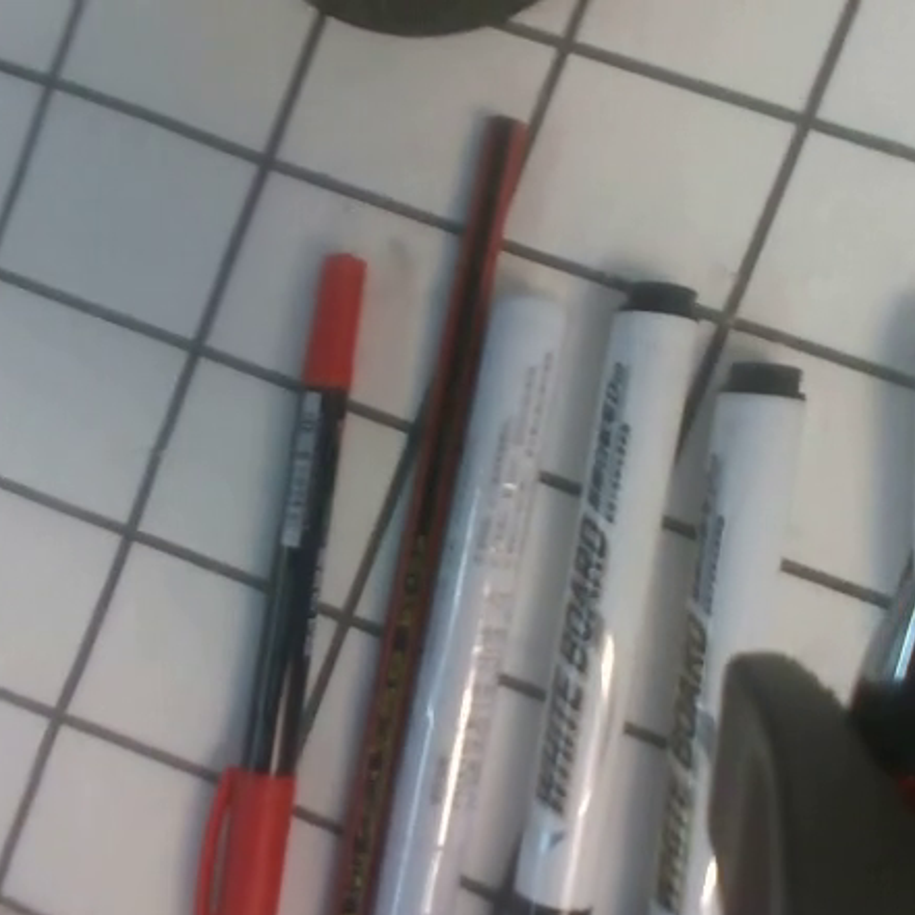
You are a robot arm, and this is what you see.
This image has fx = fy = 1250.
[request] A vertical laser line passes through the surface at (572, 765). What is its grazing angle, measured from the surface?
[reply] around 72 degrees
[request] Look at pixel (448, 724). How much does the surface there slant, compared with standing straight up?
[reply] around 86 degrees
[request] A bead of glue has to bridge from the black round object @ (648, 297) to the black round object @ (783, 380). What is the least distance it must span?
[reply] around 1 centimeter
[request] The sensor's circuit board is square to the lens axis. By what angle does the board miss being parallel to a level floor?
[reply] around 6 degrees
